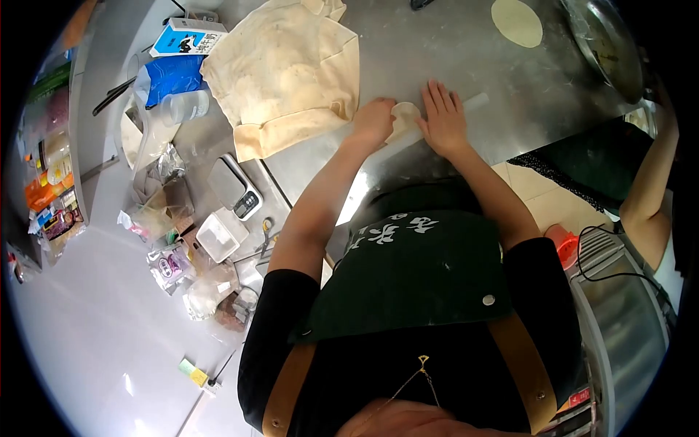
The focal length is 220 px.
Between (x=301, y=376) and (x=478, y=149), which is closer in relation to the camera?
(x=301, y=376)

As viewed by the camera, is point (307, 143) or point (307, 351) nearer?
point (307, 351)

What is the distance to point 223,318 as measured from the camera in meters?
0.857

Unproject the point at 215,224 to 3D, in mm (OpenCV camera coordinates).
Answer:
(-513, 14, 761)

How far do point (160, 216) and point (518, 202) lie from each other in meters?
0.998

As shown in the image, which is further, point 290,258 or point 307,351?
point 290,258

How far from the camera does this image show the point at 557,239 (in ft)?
3.341

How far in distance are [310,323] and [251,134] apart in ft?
1.649

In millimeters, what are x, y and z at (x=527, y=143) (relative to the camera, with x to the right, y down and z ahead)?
(408, -176, 362)

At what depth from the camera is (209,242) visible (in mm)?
767

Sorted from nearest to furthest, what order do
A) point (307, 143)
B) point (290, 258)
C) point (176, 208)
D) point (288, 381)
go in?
1. point (288, 381)
2. point (290, 258)
3. point (307, 143)
4. point (176, 208)

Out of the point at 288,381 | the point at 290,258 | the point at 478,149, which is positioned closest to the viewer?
the point at 288,381

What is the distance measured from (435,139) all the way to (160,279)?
106.0 centimetres

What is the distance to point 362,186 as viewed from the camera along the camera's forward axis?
0.549 metres

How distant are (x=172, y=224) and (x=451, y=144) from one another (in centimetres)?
91.4

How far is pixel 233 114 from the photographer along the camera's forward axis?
20.28 inches

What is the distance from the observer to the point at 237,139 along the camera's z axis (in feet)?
1.735

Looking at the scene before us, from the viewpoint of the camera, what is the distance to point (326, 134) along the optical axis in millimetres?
520

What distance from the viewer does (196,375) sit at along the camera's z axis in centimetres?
67.7

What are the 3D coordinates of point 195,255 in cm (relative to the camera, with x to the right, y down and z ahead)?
(-62.4, 14.1, 76.1)

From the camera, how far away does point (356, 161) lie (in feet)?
1.193

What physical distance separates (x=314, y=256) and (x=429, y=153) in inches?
13.90

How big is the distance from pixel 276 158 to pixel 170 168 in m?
0.494
